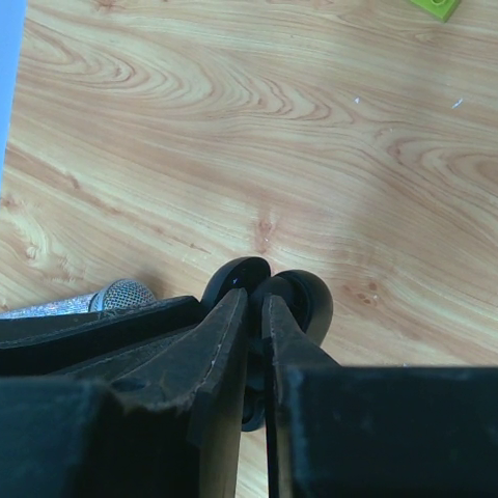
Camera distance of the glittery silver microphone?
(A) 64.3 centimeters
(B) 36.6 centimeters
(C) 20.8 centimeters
B
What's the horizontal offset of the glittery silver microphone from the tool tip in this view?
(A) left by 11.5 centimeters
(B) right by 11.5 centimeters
A
